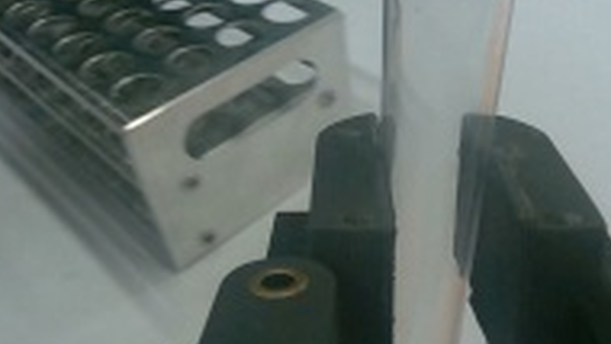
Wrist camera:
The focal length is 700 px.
### Is distance camera to point column 422, row 168 smaller than 7 in? Answer in JSON.
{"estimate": true}

### depth from camera for point column 358, row 46
Answer in inches. Roughly is fine. Answer in JSON.
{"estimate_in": 16}

### distance camera point column 152, row 294
Answer in inches. Roughly is fine. Answer in JSON.
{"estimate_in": 11}

### How far does point column 91, row 75 lie from the point of view of this shot (inches)? Roughly is fine. Answer in JSON.
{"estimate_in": 11}

### Point column 403, row 146 or point column 98, row 339: which one is farther away from the camera? Answer in JSON.
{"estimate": "point column 98, row 339"}

### If I'm looking through this camera, how far away is point column 17, row 210 (inches)? Roughly is fine. Answer in JSON.
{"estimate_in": 13}

